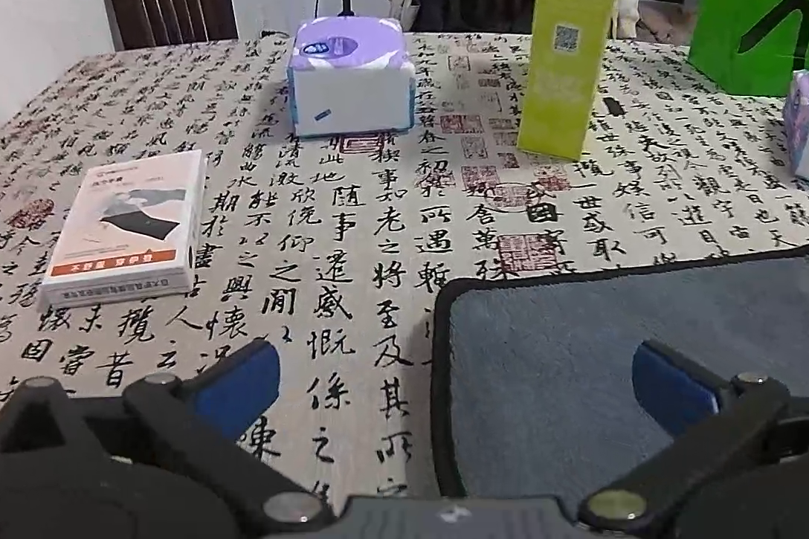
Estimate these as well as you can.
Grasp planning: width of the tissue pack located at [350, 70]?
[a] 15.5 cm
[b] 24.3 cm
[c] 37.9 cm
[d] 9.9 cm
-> [d]
